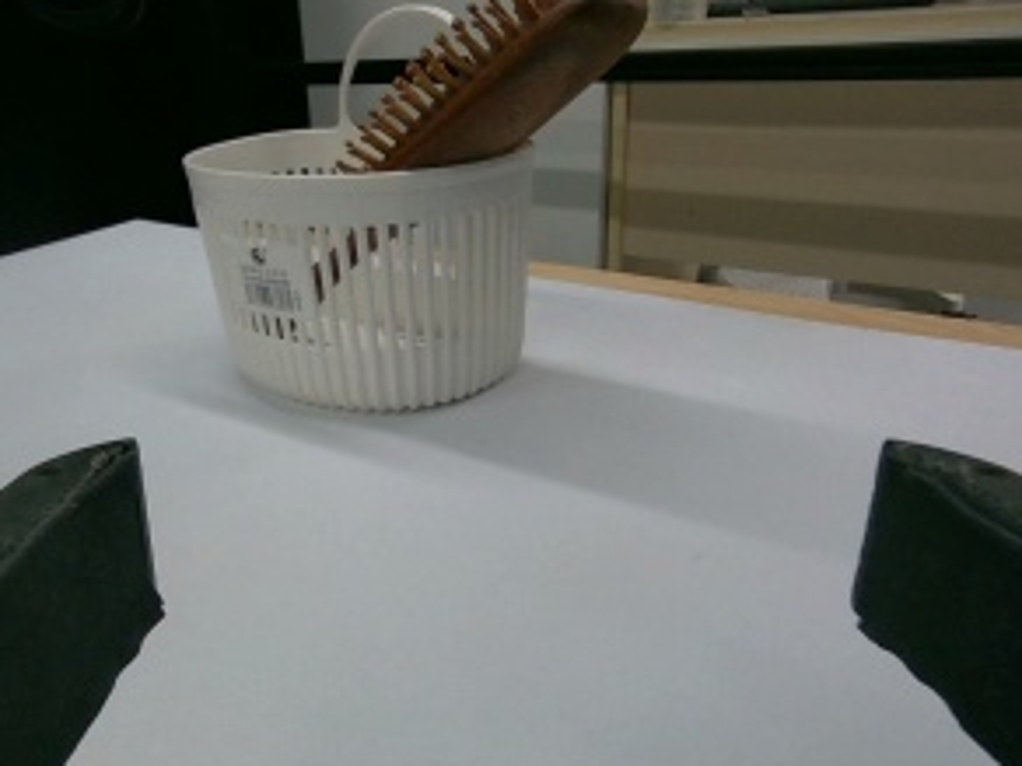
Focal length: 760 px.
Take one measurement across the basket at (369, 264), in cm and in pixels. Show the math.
Physical size ≈ 13.4 cm
Edges: (211, 257), (526, 257)
Size in pixels = 526 − 211 = 315 px
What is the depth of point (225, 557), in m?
0.24
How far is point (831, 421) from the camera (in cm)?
29.8
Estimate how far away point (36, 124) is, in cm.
140.5
